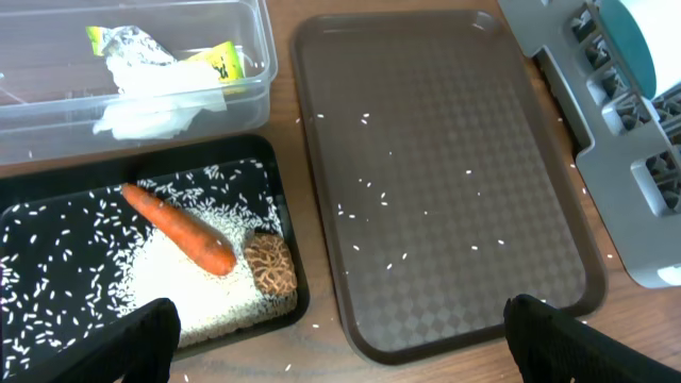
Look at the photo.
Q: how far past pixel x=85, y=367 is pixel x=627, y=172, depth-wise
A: 31.8 cm.
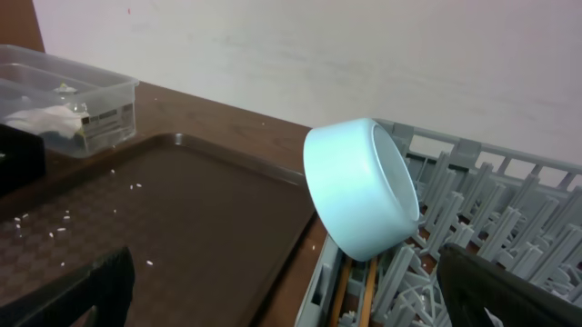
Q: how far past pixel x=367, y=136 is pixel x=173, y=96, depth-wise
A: 49.0 cm.
